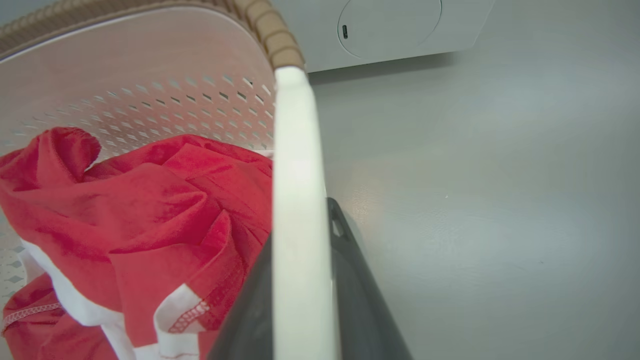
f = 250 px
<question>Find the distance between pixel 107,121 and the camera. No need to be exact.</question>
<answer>19 centimeters</answer>
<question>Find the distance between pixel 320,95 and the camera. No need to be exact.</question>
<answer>24 centimeters</answer>
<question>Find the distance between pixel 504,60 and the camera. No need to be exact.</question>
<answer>21 centimeters</answer>
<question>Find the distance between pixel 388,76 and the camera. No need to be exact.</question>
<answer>23 centimeters</answer>
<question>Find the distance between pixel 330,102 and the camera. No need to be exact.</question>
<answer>23 centimeters</answer>
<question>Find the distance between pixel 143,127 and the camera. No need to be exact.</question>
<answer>20 centimeters</answer>
